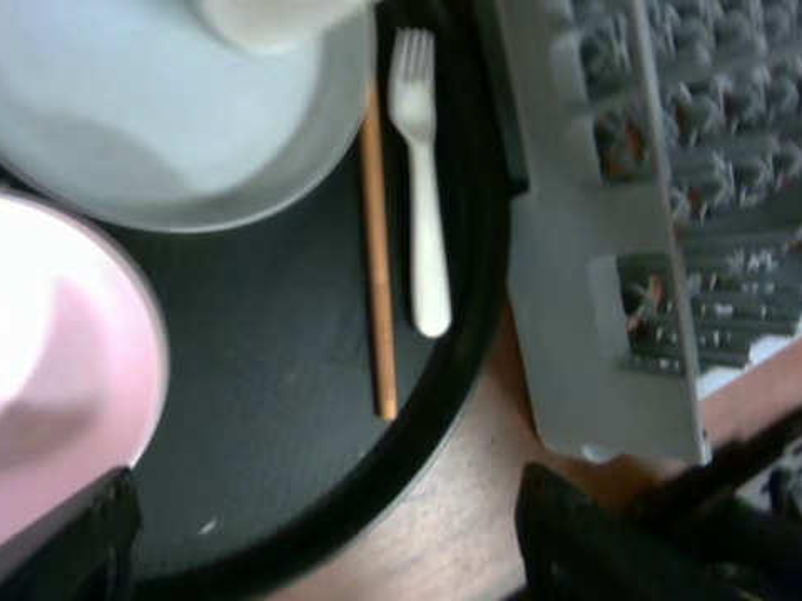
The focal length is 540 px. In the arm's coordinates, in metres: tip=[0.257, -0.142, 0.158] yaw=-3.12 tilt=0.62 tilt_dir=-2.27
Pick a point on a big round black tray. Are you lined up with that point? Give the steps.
Big round black tray: pixel (276, 466)
Going straight down, the gripper lands at: (173, 372)
Offset right in the image ≈ 0.050 m
Offset up in the image ≈ -0.050 m
Image right, in the arm's axes = (cos(yaw), sin(yaw)) = (cos(-3.12), sin(-3.12)) = (-1.000, -0.022)
Image up, in the arm's axes = (-sin(yaw), cos(yaw)) = (0.022, -1.000)
Move = offset right × image right + offset up × image up = 0.050 × (-1.000, -0.022) + (-0.050) × (0.022, -1.000) = (-0.051, 0.049) m
Target = tip + move = (0.257, -0.142) + (-0.051, 0.049) = (0.206, -0.093) m
Length of the move = √((-0.051)² + 0.049²) = 0.071 m
Lined up (within 0.02 m)? 0.071 ≥ 0.02, so no
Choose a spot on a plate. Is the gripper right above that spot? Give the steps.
Plate: pixel (172, 132)
Going straight down, the gripper lands at: (173, 372)
Offset right in the image ≈ -0.003 m
Offset up in the image ≈ 0.108 m
Image right, in the arm's axes = (cos(yaw), sin(yaw)) = (cos(-3.12), sin(-3.12)) = (-1.000, -0.022)
Image up, in the arm's axes = (-sin(yaw), cos(yaw)) = (0.022, -1.000)
Move = offset right × image right + offset up × image up = -0.003 × (-1.000, -0.022) + 0.108 × (0.022, -1.000) = (0.005, -0.108) m
Target = tip + move = (0.257, -0.142) + (0.005, -0.108) = (0.262, -0.250) m
Length of the move = √(0.005² + (-0.108)²) = 0.108 m
Lined up (within 0.02 m)? 0.108 ≥ 0.02, so no
